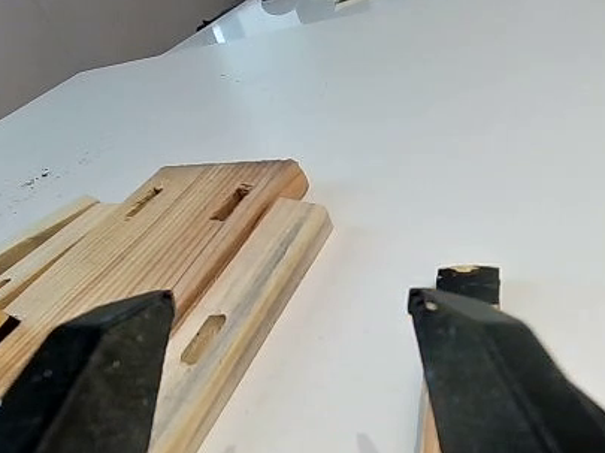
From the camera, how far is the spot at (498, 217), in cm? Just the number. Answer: 22.7
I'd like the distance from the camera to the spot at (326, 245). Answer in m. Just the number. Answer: 0.257
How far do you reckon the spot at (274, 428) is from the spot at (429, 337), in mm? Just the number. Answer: 104
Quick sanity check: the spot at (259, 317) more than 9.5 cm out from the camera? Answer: yes
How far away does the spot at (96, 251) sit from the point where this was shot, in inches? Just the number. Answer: 11.0
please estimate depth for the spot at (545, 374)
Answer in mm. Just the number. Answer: 61
